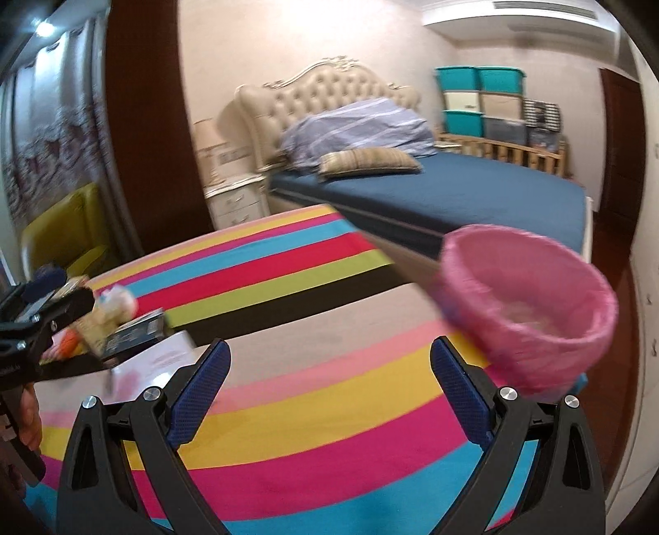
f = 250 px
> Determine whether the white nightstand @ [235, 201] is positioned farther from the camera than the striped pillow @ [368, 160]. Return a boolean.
True
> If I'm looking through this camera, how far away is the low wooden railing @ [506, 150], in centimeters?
Roughly 221.1 centimeters
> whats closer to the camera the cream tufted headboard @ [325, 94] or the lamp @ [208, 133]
The lamp
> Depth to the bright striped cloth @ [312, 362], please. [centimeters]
Roughly 20.0 centimeters
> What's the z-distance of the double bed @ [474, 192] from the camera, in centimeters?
Roughly 92.6 centimeters
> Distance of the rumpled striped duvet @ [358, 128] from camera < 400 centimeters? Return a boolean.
True
